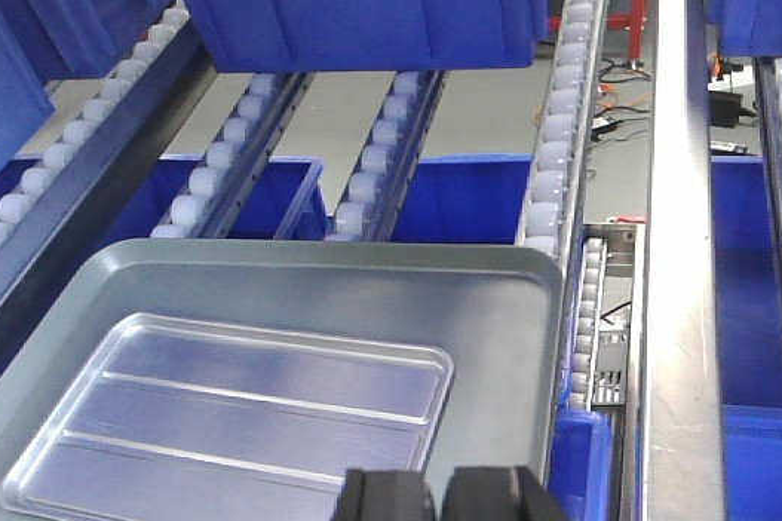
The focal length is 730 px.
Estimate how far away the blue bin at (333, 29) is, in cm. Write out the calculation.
Actual size ≈ 31.1 cm
Opposite edges: (199, 29), (545, 29)
Size in the image = 545 - 199 = 346 px
Depth = focal length · actual size / size in the image = 730 · 31.1 / 346 = 65.6 cm
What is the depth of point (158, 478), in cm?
40.4
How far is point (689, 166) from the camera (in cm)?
49.2
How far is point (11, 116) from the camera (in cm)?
55.8
